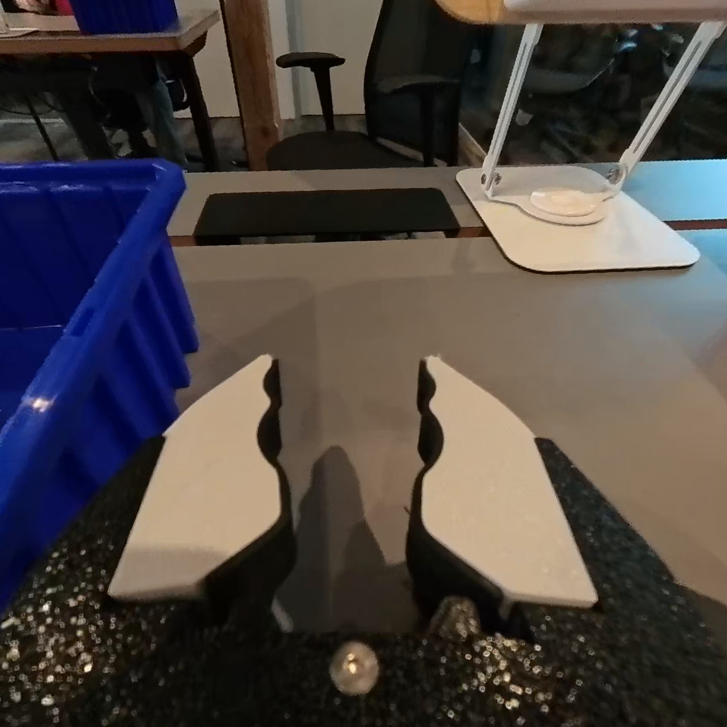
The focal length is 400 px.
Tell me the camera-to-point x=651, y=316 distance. 12.0 inches
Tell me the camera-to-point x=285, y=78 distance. 124.5 inches
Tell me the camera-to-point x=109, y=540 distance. 2.6 inches
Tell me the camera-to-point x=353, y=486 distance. 7.8 inches
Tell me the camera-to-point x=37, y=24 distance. 54.9 inches
